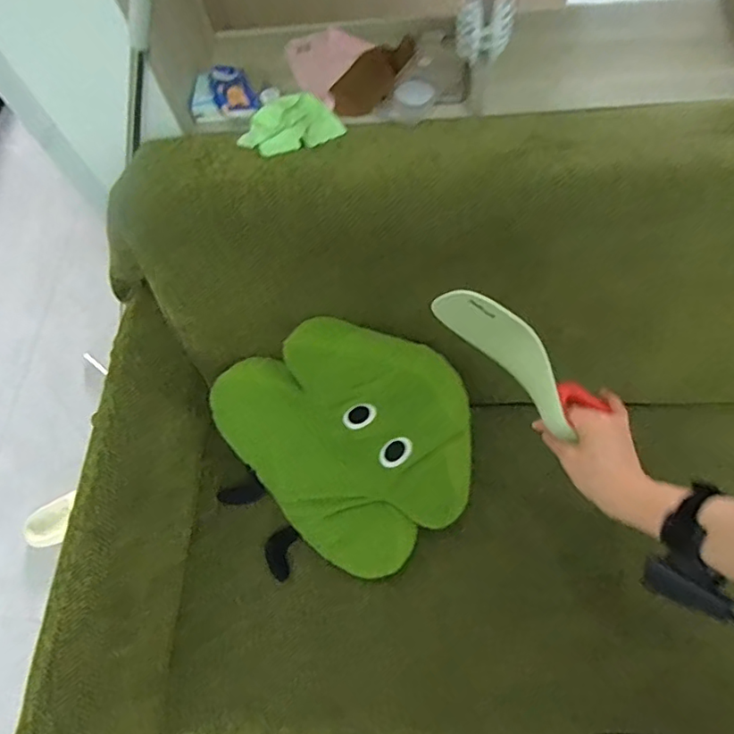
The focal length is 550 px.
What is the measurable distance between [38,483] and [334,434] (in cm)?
111.3

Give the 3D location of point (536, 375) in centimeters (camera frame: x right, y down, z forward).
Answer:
(17.5, 0.9, 57.2)

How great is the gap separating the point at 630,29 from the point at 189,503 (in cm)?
97.5

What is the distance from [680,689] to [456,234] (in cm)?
71.8

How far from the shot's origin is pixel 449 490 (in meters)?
0.887

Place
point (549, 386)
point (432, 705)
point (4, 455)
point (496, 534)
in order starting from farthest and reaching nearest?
1. point (4, 455)
2. point (496, 534)
3. point (432, 705)
4. point (549, 386)

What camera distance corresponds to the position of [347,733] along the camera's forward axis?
0.819 meters

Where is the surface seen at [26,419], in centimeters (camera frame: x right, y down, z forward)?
(-96.3, 14.8, 156.4)

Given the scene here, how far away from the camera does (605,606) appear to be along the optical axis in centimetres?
85.4

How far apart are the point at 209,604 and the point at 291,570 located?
13.8 centimetres

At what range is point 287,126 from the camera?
2.495 feet

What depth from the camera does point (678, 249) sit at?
729 millimetres

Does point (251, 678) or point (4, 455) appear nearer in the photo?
point (251, 678)

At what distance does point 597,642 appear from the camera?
2.771ft

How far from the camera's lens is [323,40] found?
84.1 cm

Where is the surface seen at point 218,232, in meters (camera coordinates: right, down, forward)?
(-0.199, -0.180, 0.740)

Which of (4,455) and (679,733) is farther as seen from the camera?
(4,455)

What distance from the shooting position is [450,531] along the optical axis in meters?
0.934

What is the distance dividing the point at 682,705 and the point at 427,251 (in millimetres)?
735

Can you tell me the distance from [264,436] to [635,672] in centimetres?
65.8

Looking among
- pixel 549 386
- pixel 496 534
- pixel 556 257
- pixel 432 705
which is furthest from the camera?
pixel 496 534

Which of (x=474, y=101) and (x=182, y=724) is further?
(x=182, y=724)

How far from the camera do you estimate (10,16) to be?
0.677 m
